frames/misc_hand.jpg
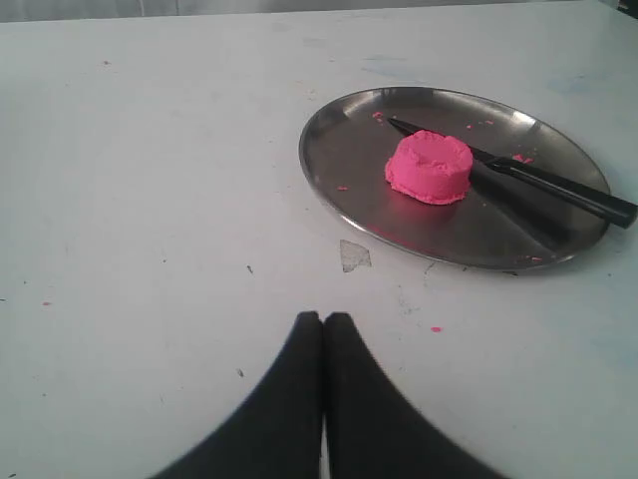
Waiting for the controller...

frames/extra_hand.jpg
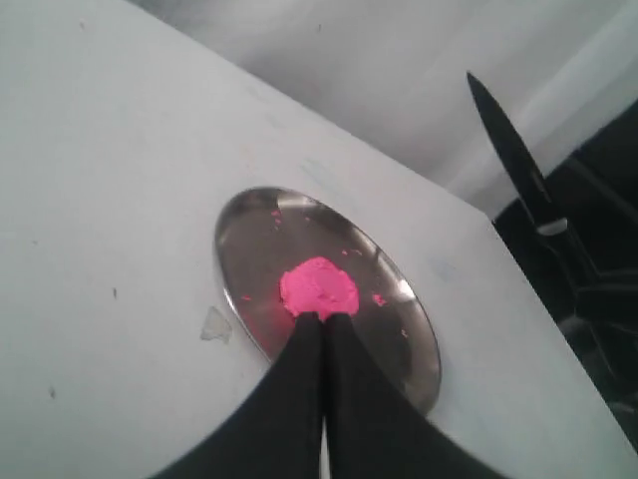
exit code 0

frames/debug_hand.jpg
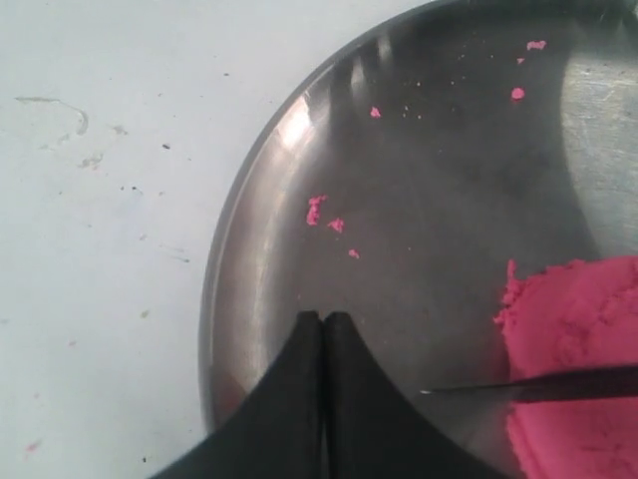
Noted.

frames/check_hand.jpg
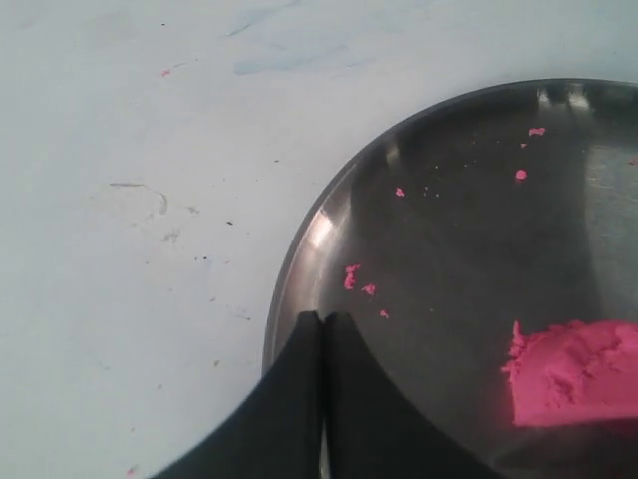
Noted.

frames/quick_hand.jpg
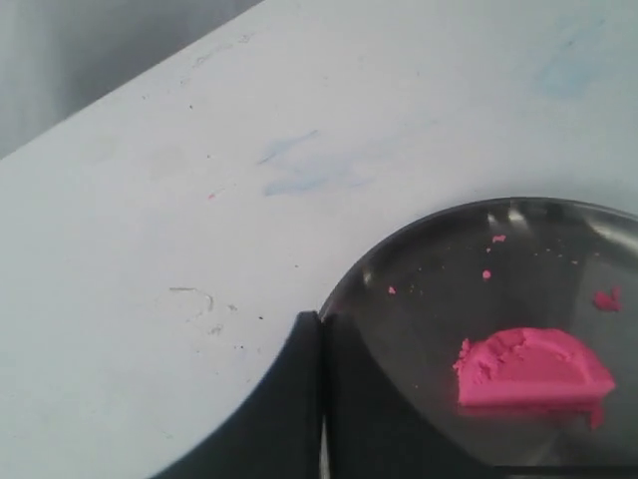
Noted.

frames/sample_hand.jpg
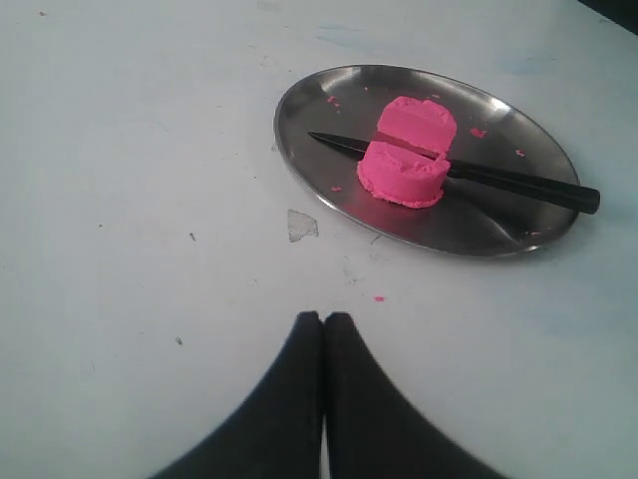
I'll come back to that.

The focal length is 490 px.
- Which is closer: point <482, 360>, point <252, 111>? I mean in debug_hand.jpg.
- point <482, 360>
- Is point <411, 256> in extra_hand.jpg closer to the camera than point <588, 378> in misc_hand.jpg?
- no
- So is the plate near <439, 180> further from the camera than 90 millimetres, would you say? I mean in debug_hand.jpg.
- yes
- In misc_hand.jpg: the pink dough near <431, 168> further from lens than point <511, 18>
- no
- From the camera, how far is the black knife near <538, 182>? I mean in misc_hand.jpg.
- 386 millimetres
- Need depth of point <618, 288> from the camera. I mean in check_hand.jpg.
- 197 millimetres
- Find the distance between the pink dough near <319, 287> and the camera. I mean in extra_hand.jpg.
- 399 millimetres
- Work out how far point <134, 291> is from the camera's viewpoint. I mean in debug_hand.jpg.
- 161 millimetres
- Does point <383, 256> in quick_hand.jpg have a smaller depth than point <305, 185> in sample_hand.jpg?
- yes
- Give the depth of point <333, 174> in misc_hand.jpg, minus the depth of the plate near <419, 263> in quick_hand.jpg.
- 101 millimetres
